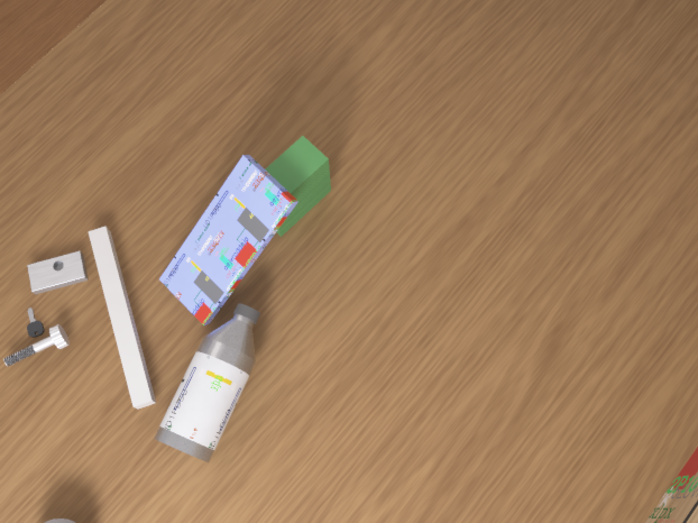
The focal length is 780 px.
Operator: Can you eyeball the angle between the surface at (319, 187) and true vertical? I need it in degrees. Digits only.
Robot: 0
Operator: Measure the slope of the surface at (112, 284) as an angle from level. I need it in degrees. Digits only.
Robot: 0
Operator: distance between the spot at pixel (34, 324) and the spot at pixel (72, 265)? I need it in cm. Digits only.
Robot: 9
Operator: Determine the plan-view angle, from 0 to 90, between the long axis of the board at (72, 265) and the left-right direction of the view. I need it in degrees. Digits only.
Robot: 16
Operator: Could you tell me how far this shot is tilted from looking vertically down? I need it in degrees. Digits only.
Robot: 18
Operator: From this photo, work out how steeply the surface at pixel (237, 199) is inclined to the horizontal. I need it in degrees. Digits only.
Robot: 35
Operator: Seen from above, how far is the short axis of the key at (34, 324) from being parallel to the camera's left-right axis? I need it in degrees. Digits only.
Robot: 19
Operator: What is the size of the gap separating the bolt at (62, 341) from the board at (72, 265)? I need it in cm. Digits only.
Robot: 5
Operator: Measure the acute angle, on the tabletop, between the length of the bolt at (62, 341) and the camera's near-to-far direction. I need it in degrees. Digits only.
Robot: 65
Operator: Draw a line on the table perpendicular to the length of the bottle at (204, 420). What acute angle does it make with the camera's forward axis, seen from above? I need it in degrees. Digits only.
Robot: 67
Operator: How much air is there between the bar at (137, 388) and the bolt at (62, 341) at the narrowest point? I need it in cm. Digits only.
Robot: 6
